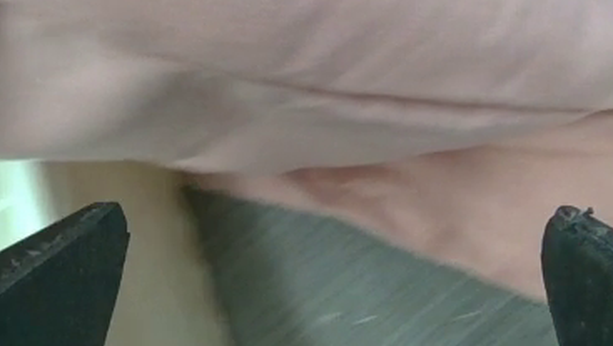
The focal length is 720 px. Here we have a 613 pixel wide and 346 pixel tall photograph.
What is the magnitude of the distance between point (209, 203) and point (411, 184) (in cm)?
11.9

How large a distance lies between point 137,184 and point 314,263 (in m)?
0.09

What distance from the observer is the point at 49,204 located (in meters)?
0.26

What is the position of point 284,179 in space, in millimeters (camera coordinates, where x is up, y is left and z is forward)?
(-3, 10, 363)

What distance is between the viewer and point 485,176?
320mm

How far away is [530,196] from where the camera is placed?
31.0 centimetres

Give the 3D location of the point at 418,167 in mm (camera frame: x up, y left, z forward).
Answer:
(3, -53, 335)

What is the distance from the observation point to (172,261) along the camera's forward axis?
1.142 feet

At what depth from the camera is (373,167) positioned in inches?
13.51

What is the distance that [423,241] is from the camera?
1.083ft

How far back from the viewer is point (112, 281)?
14.8 cm

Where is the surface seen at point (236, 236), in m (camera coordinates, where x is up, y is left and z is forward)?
(-0.033, 0.036, 0.384)

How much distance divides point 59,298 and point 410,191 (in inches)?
9.14

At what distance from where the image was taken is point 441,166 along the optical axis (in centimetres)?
32.6

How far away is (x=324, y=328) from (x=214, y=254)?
0.08 metres

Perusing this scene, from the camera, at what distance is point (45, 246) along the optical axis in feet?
0.39
